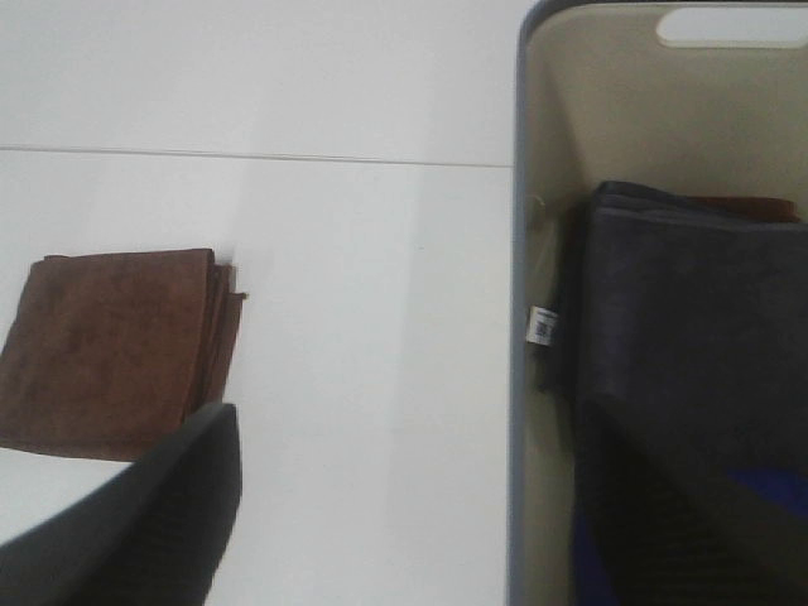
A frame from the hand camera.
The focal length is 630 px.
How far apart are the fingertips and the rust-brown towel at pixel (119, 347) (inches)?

16.9in

